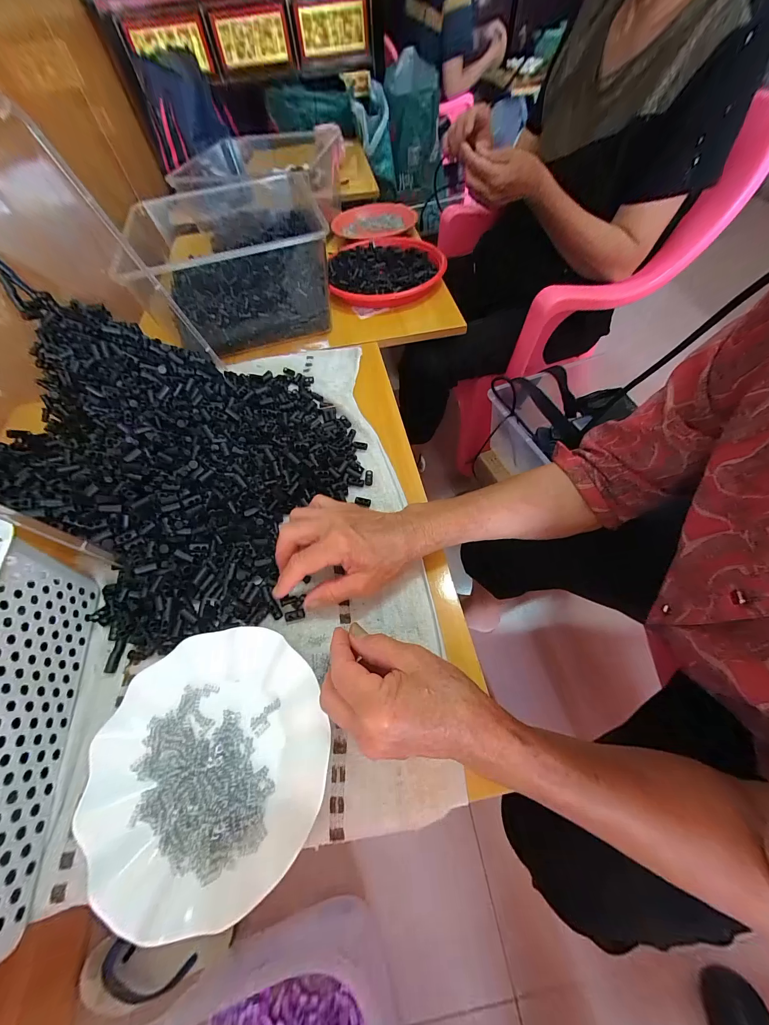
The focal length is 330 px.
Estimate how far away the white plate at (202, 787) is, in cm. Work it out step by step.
Edge pixels: (202, 633), (200, 938)
Real size ≈ 24.3 cm
Size in pixels = √((202 - 200)² + (938 - 633)²) = 305 px
Depth = focal length · real size / size in pixels = 330 · 24.3 / 305 = 26.3 cm
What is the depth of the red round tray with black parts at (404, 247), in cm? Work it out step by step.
Edge pixels: (328, 282), (447, 267)
Real size ≈ 23.8 cm
Size in pixels = √((447 - 328)² + (282 - 267)²) = 120 px
Depth = focal length · real size / size in pixels = 330 · 23.8 / 120 = 65.5 cm
